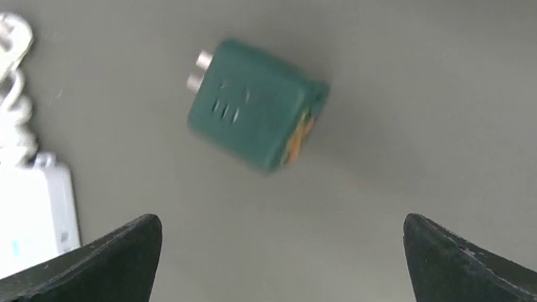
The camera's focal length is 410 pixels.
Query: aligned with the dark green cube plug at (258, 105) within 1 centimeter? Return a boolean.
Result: false
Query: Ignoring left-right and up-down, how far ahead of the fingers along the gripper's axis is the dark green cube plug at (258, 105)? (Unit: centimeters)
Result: Something like 8.3 centimeters.
